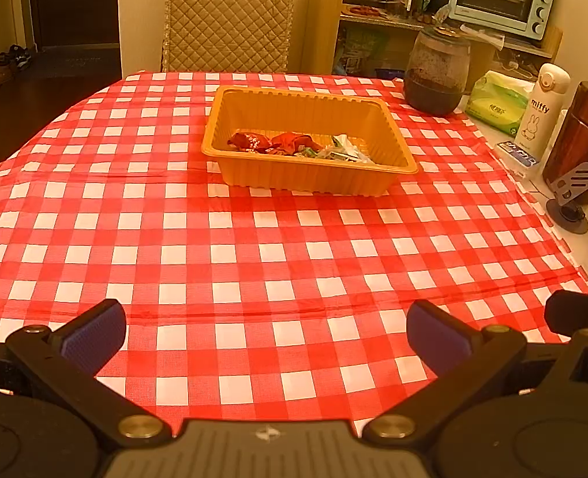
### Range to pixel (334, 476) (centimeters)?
Roughly 5.3 centimeters.

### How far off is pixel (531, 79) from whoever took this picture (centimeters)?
Roughly 136.6 centimeters from the viewpoint.

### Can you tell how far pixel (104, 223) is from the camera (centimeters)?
Depth: 48.7 centimeters.

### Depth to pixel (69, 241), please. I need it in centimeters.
It's about 45.8 centimeters away.

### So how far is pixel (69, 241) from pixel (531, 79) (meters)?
They're about 1.592 meters apart.

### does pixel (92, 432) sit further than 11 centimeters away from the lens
no

